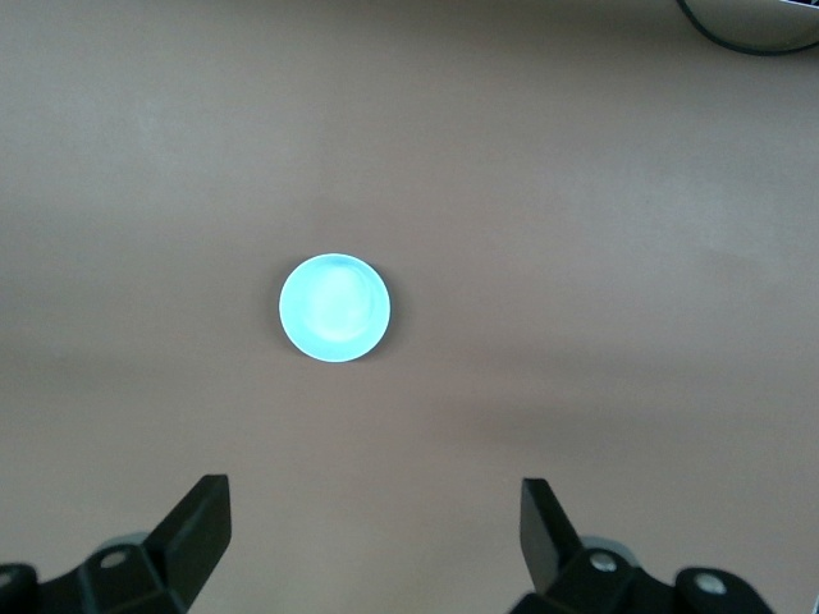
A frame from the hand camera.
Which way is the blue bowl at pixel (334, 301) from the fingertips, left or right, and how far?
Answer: 75 mm to the left
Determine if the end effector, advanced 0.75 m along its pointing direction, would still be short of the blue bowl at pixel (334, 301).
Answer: No
